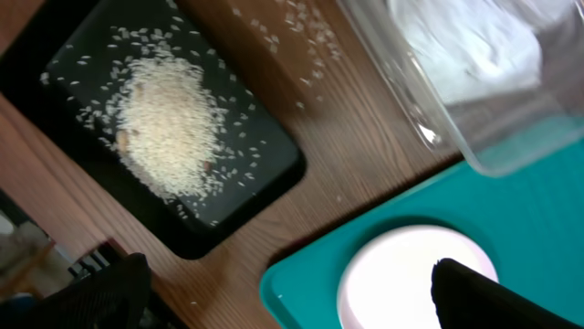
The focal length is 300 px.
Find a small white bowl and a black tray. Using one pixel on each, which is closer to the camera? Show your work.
Small white bowl: at (384, 298), depth ≈ 37.3 cm
Black tray: at (71, 22), depth ≈ 29.0 cm
Comparison: 29.0 < 37.3
Answer: black tray
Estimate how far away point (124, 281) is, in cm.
8.1
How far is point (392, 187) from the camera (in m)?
0.337
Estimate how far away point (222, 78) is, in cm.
30.5
